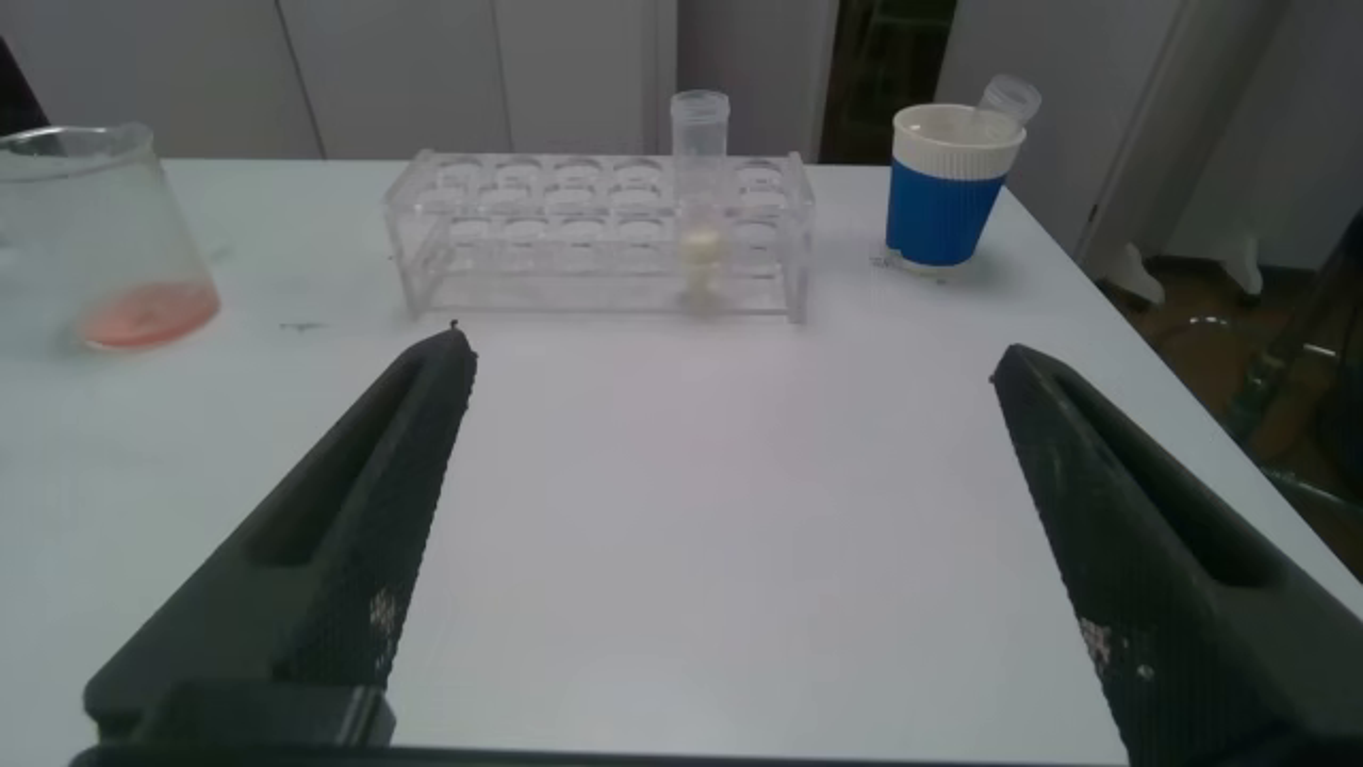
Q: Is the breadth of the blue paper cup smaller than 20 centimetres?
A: Yep.
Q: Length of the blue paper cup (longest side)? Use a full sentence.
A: The span of the blue paper cup along its longest direction is 10.5 centimetres.
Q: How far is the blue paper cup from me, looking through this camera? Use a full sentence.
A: Looking through the camera, the blue paper cup is about 42.4 centimetres away.
